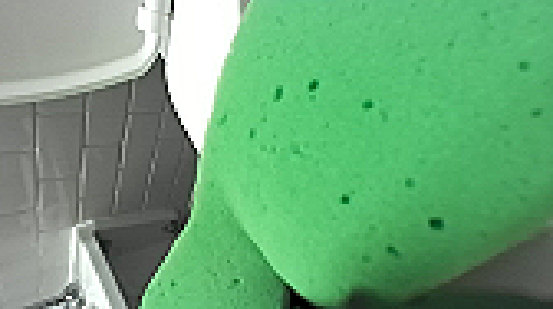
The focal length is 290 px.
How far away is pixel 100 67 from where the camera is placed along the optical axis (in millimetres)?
251

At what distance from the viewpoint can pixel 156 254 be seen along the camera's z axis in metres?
0.880

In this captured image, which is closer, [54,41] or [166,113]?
[54,41]

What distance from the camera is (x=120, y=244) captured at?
80.3cm

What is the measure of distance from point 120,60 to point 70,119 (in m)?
0.390

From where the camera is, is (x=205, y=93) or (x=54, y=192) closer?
(x=205, y=93)

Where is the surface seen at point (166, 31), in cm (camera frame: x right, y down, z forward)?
(-8.7, -10.8, 24.4)

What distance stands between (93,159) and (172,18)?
0.513 metres

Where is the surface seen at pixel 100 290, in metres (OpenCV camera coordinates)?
(-0.368, 0.294, 0.626)

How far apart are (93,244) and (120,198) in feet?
0.404

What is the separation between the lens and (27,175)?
0.568m

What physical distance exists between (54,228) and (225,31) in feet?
2.362

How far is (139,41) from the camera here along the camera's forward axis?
0.255 metres

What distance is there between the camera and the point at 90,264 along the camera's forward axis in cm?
65.5

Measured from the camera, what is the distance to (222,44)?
8.28 inches

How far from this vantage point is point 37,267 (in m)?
0.714

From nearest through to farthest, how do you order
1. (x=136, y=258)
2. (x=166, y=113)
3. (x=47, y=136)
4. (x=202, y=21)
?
(x=202, y=21)
(x=47, y=136)
(x=166, y=113)
(x=136, y=258)
